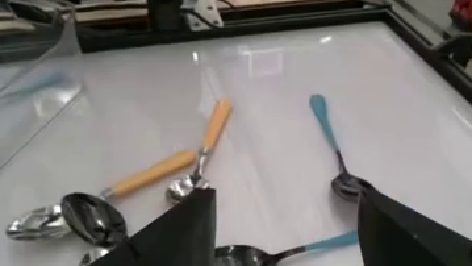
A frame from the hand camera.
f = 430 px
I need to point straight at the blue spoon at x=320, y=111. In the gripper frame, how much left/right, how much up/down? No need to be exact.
You'd move 8 cm right and 10 cm down.
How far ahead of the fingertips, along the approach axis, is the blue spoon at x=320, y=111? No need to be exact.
Around 41 cm to go.
